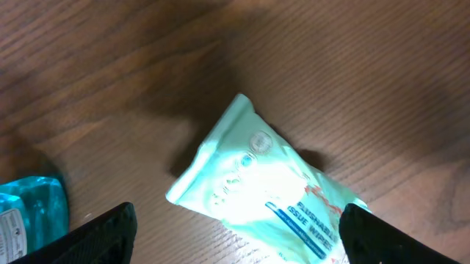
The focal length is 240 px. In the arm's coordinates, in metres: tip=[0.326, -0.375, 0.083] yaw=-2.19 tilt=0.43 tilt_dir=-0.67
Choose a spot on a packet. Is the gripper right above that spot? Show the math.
Packet: at (248, 183)
Going straight down, the gripper lands at: (233, 180)
Gap right in the image ≈ 0.010 m
Gap up in the image ≈ -0.002 m
Image right, in the arm's axes = (cos(yaw), sin(yaw)) = (cos(-2.19), sin(-2.19)) = (-0.580, -0.814)
Image up, in the arm's axes = (-sin(yaw), cos(yaw)) = (0.814, -0.580)
Move = gap right · image right + gap up · image up = 0.010 · (-0.580, -0.814) + (-0.002) · (0.814, -0.580) = (-0.007, -0.007) m
Target = tip + move = (0.326, -0.375) + (-0.007, -0.007) = (0.319, -0.382) m
Length of the move = √((-0.007)² + (-0.007)²) = 0.010 m
Lined up (within 0.02 m)? 0.010 < 0.02, so yes
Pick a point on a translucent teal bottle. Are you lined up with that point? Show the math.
Translucent teal bottle: at (33, 200)
Going straight down, the gripper lands at: (233, 180)
Gap right in the image ≈ -0.129 m
Gap up in the image ≈ -0.013 m
Image right, in the arm's axes = (cos(yaw), sin(yaw)) = (cos(-2.19), sin(-2.19)) = (-0.580, -0.814)
Image up, in the arm's axes = (-sin(yaw), cos(yaw)) = (0.814, -0.580)
Move = gap right · image right + gap up · image up = -0.129 · (-0.580, -0.814) + (-0.013) · (0.814, -0.580) = (0.064, 0.113) m
Target = tip + move = (0.326, -0.375) + (0.064, 0.113) = (0.390, -0.262) m
Length of the move = √(0.064² + 0.113²) = 0.130 m
Lined up (within 0.02 m)? 0.130 ≥ 0.02, so no
